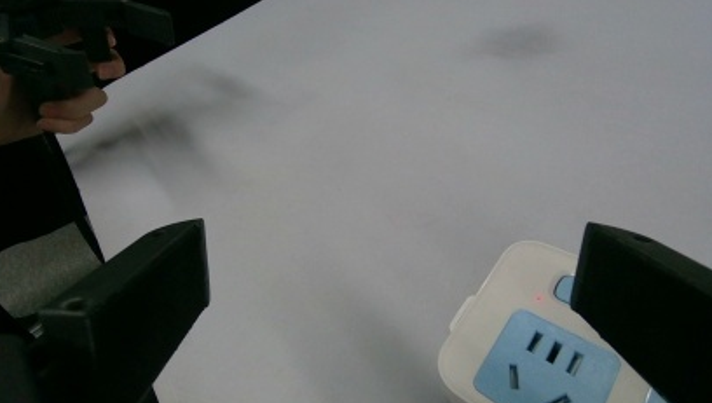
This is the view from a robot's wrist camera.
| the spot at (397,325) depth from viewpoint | 179 mm. |
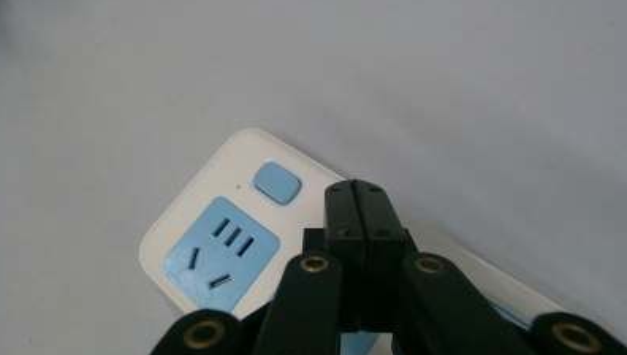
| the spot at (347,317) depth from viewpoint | 75 mm. |
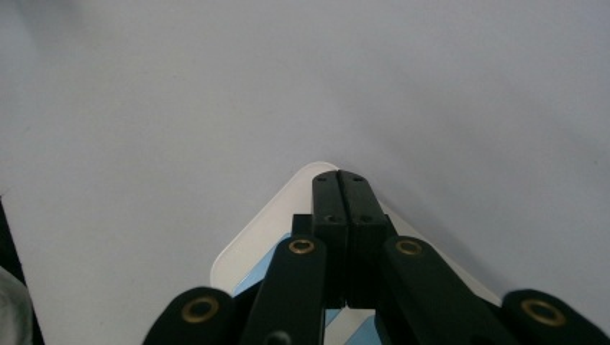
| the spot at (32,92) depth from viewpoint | 224 mm. |
